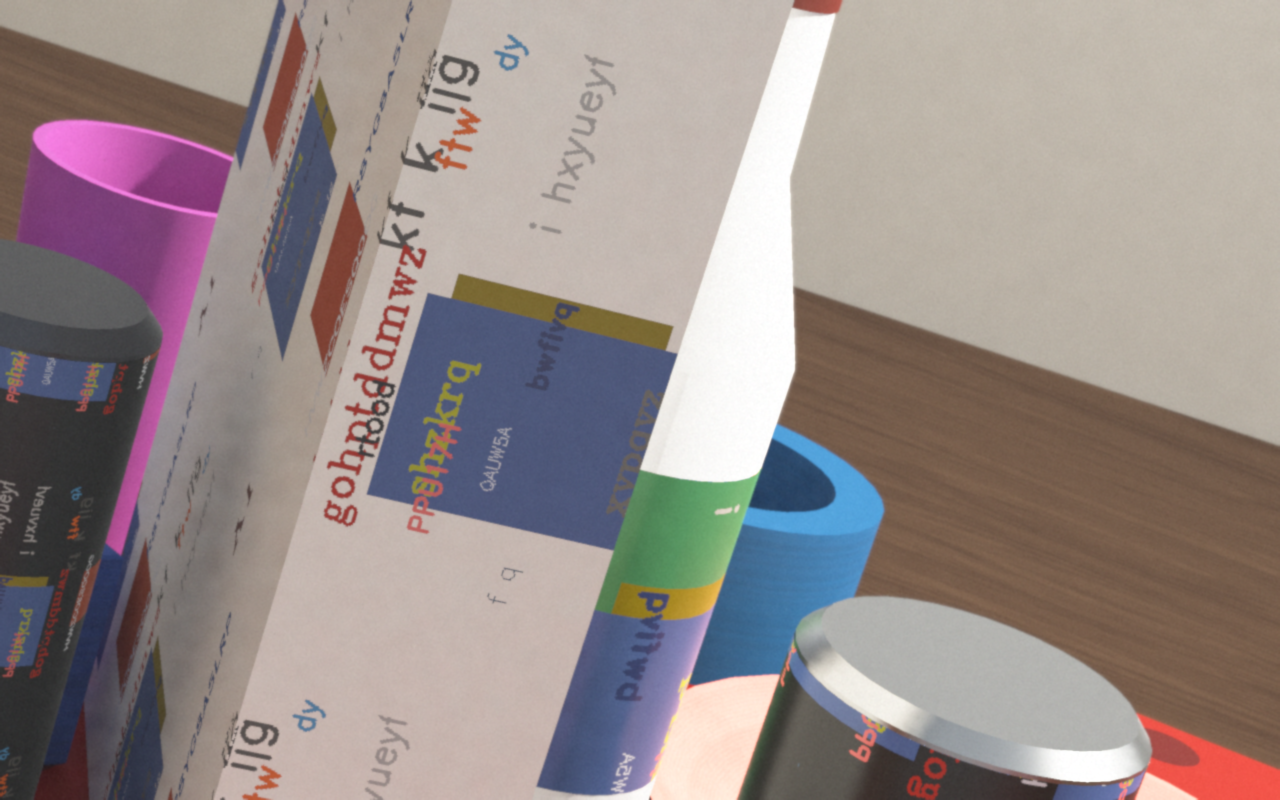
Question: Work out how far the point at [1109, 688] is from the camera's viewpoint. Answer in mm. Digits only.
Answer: 704

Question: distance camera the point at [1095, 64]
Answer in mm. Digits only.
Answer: 4268

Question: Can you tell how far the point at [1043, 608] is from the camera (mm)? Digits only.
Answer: 3492

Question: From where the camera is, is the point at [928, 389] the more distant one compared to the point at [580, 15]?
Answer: Yes.

